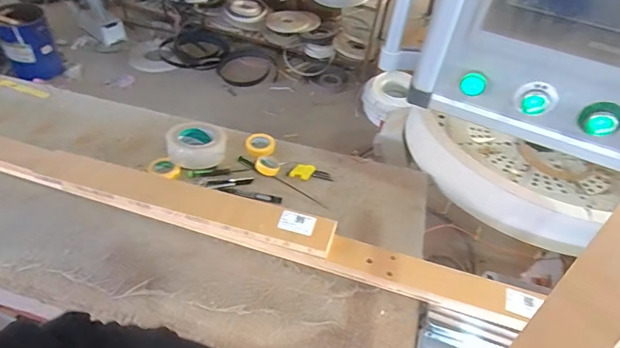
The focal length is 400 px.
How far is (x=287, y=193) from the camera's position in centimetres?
82.5

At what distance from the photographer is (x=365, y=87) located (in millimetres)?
2451

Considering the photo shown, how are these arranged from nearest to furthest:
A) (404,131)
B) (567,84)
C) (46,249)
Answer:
1. (567,84)
2. (46,249)
3. (404,131)

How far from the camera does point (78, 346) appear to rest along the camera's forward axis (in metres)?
0.331

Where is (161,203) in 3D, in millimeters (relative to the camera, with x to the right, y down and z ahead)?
(-280, 55, 747)

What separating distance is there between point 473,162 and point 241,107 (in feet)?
5.971

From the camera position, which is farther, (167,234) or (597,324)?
(167,234)

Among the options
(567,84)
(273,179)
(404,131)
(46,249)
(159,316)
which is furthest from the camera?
(404,131)

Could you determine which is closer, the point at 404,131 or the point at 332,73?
the point at 404,131

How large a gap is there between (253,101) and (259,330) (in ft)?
6.708

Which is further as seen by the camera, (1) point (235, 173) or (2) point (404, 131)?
(2) point (404, 131)

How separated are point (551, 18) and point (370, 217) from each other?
0.477 m

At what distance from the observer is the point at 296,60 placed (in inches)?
108.86

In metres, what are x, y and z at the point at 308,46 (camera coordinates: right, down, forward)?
(-0.010, -0.906, 2.803)

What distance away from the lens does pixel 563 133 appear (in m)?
0.484

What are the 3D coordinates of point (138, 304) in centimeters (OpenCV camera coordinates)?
(-27.4, 20.9, 63.4)

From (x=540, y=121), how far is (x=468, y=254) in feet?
4.927

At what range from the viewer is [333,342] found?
24.19 inches

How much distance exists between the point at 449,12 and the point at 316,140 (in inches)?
74.71

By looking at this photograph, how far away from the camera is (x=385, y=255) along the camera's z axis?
2.177 ft

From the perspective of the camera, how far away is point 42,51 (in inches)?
92.13

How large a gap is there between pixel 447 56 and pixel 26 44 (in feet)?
8.357

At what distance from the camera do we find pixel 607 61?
0.413 meters
